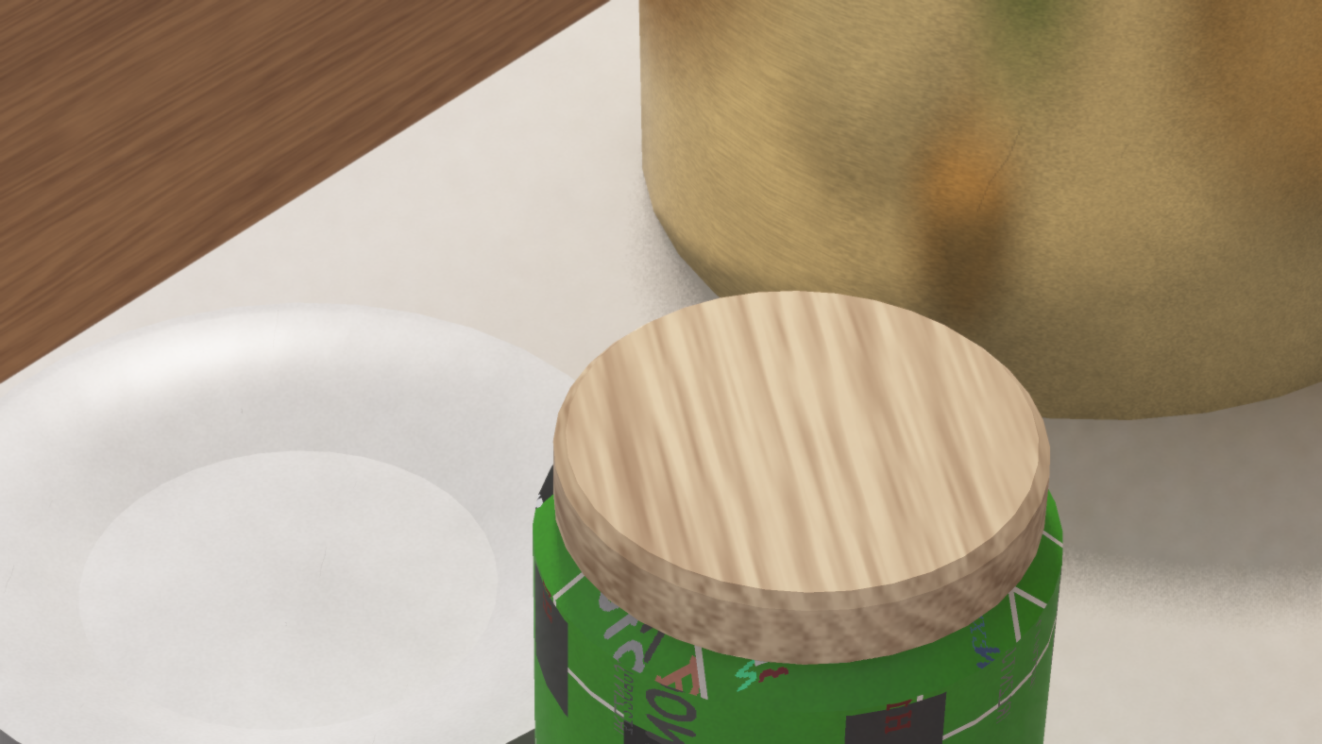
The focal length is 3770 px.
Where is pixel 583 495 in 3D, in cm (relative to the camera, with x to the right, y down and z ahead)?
(-1.2, 1.9, 59.2)

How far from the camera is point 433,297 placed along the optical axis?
0.83 meters

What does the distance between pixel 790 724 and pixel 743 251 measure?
0.24m

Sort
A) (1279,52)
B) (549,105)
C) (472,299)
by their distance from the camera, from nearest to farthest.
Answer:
1. (1279,52)
2. (472,299)
3. (549,105)

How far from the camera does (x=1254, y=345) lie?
79.3cm

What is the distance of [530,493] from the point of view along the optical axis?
763 millimetres

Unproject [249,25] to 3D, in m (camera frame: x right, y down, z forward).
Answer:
(-0.263, -0.222, 2.407)

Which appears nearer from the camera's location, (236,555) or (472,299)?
(236,555)

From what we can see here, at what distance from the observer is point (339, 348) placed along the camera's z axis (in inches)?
31.16

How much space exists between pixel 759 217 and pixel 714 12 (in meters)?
0.05

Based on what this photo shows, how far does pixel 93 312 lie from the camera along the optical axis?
2.17 m

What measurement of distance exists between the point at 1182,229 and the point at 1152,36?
50mm

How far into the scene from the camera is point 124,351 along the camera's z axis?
2.578 feet

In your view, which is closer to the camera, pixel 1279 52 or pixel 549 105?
pixel 1279 52

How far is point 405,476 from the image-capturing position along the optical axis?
2.544ft

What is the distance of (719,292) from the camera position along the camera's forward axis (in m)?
0.83

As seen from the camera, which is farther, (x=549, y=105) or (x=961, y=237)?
(x=549, y=105)

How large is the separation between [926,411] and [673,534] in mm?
51

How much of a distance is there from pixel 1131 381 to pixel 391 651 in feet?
0.56

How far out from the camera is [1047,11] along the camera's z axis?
28.89 inches

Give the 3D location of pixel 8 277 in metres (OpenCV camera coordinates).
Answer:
(-0.380, -0.055, 2.196)

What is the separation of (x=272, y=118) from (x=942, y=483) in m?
1.76

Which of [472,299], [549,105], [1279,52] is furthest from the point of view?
[549,105]
